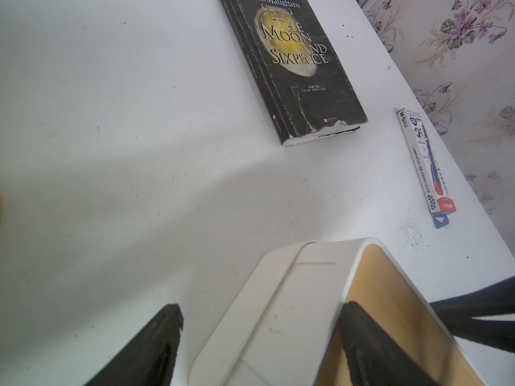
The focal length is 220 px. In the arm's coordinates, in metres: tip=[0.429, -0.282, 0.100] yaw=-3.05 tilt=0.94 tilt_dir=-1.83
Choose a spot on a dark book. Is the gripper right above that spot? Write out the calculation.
Dark book: pixel (304, 67)
Spot straight below the gripper: (213, 301)
Offset right in the image: about 0.096 m
Offset up in the image: about 0.263 m
Image right, in the arm's axes = (cos(yaw), sin(yaw)) = (cos(-3.05), sin(-3.05)) = (-0.996, -0.091)
Image up, in the arm's axes = (-sin(yaw), cos(yaw)) = (0.091, -0.996)
Move = offset right * image right + offset up * image up = 0.096 * (-0.996, -0.091) + 0.263 * (0.091, -0.996) = (-0.072, -0.271) m
Goal = tip + move = (0.429, -0.282) + (-0.072, -0.271) = (0.357, -0.553) m
Length of the move = sqrt((-0.072)^2 + (-0.271)^2) = 0.280 m
Lined up (within 0.02 m)? 0.280 >= 0.02, so no
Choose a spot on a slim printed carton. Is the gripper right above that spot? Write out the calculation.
Slim printed carton: pixel (428, 161)
Spot straight below the gripper: (213, 301)
Offset right in the image: about 0.346 m
Offset up in the image: about 0.192 m
Image right, in the arm's axes = (cos(yaw), sin(yaw)) = (cos(-3.05), sin(-3.05)) = (-0.996, -0.091)
Image up, in the arm's axes = (-sin(yaw), cos(yaw)) = (0.091, -0.996)
Move = offset right * image right + offset up * image up = 0.346 * (-0.996, -0.091) + 0.192 * (0.091, -0.996) = (-0.327, -0.223) m
Goal = tip + move = (0.429, -0.282) + (-0.327, -0.223) = (0.102, -0.505) m
Length of the move = sqrt((-0.327)^2 + (-0.223)^2) = 0.396 m
Lined up (within 0.02 m)? 0.396 >= 0.02, so no
